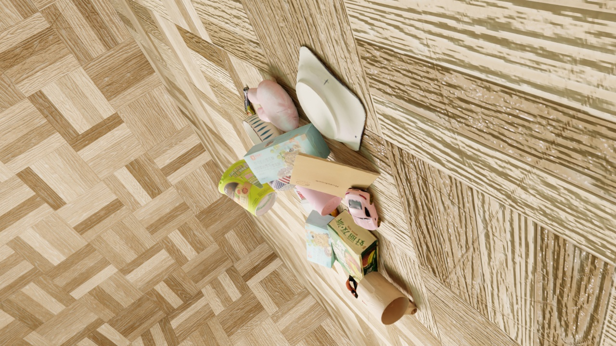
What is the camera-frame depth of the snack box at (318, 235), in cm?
117.7
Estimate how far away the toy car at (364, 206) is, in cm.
87.1
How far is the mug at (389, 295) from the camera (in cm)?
107.8
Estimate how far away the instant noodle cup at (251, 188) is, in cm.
112.4
